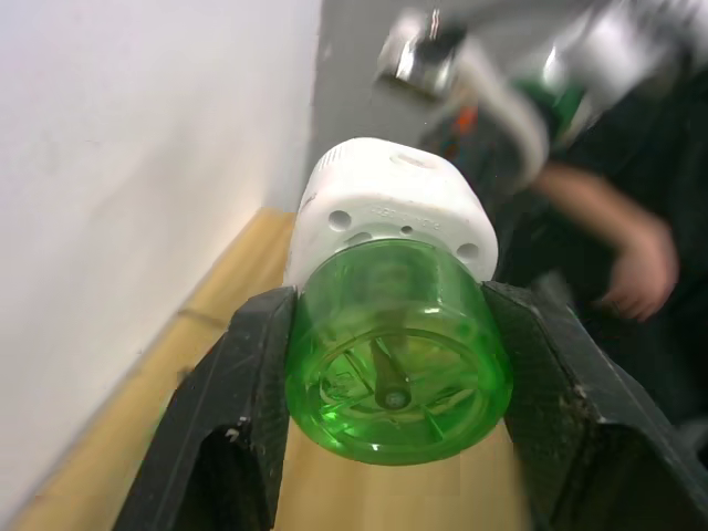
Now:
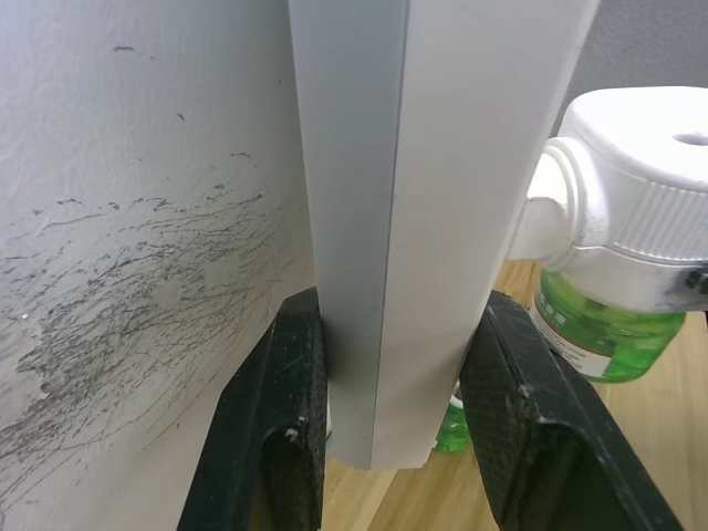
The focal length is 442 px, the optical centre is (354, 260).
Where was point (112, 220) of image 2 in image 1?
out of view
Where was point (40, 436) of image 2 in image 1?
out of view
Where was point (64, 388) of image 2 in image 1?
out of view
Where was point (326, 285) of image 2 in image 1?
moved
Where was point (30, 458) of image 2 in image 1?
out of view
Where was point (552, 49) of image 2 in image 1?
out of view
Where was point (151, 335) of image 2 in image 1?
out of view
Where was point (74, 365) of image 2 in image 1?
out of view
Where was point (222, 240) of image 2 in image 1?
out of view
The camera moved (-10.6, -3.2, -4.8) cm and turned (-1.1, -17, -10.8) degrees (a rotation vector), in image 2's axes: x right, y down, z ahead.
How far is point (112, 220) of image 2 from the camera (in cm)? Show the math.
In image 1: out of view, so can't triangulate
Depth by eye ≈ 8.1 cm
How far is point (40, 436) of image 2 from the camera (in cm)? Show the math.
In image 1: out of view, so can't triangulate
Depth by eye ≈ 8.8 cm
